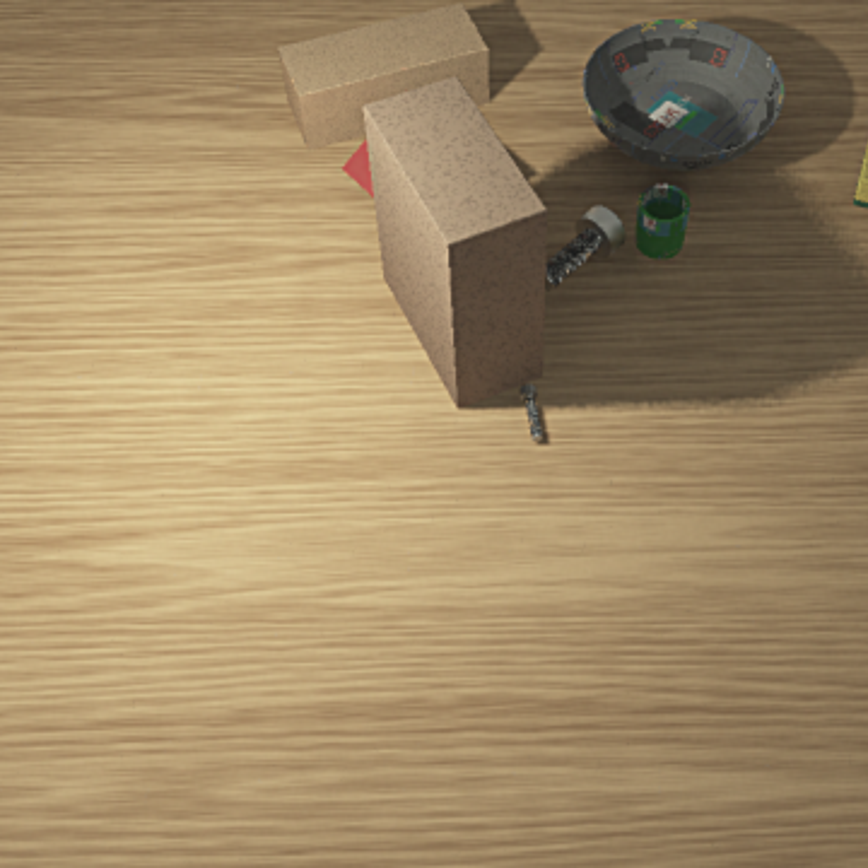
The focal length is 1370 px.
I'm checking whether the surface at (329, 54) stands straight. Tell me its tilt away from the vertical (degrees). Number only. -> 90
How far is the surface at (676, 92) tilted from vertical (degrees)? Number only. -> 89
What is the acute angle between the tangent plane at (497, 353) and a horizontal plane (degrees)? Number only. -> 90
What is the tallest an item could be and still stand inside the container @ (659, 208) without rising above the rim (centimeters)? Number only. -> 4.1
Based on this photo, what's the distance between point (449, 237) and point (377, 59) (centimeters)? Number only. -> 34.0
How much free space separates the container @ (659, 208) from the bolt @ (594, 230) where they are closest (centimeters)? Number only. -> 1.1
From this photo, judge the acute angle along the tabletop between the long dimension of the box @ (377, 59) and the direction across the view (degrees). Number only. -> 19
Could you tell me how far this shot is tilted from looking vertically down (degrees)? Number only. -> 35
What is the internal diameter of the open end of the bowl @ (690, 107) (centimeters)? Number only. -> 16.7
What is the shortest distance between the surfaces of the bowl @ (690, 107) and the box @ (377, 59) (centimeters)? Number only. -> 8.2
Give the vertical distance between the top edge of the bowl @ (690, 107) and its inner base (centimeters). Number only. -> 4.3
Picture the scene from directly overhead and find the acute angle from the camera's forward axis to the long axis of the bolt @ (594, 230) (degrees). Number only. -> 48
